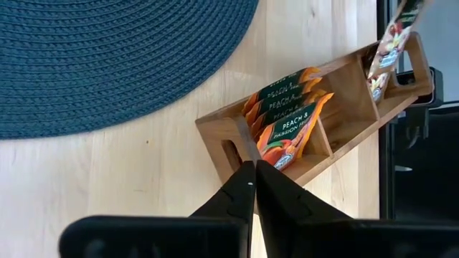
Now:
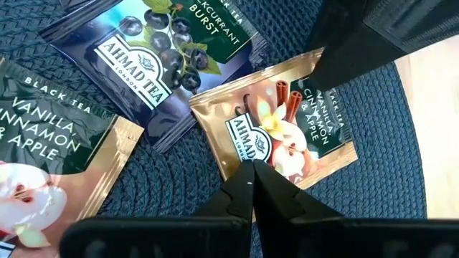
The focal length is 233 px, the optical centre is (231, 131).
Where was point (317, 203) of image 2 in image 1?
on the gripper
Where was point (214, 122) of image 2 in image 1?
out of view
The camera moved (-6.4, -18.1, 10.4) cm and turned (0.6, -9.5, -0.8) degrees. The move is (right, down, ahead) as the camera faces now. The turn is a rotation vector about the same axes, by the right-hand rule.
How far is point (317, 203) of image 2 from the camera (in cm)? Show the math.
In image 1: it moves with the camera, so can't triangulate
Depth ≈ 6.6 cm
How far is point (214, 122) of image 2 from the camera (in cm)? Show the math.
In image 1: out of view, so can't triangulate
Depth ≈ 10.5 cm
